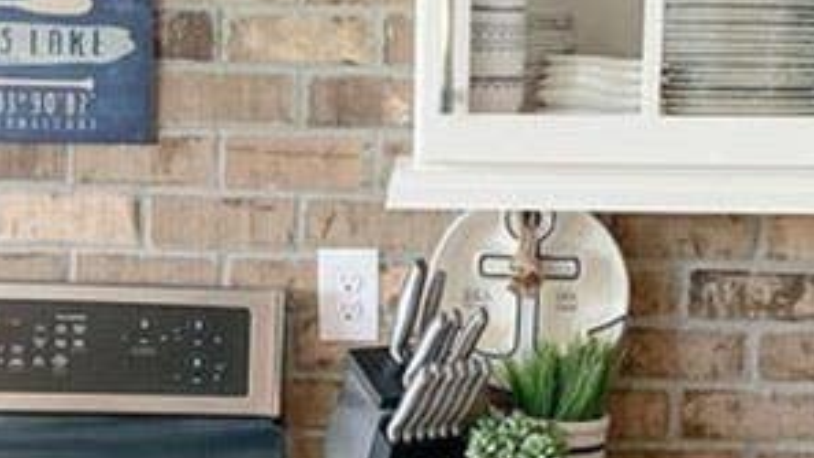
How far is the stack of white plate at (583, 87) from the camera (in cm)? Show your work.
Opposite edges: (538, 84), (641, 84)
Real size ≈ 11.3 cm
Apparent size = 641 - 538 = 103 px
Focal length ≈ 1930 px
Depth = focal length · real size / apparent size = 1930 · 11.3 / 103 = 211.7 cm
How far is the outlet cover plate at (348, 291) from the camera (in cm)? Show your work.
Opposite edges: (348, 247), (348, 347)
Real size ≈ 12.2 cm
Apparent size = 347 - 247 = 100 px
Depth = focal length · real size / apparent size = 1930 · 12.2 / 100 = 235.5 cm
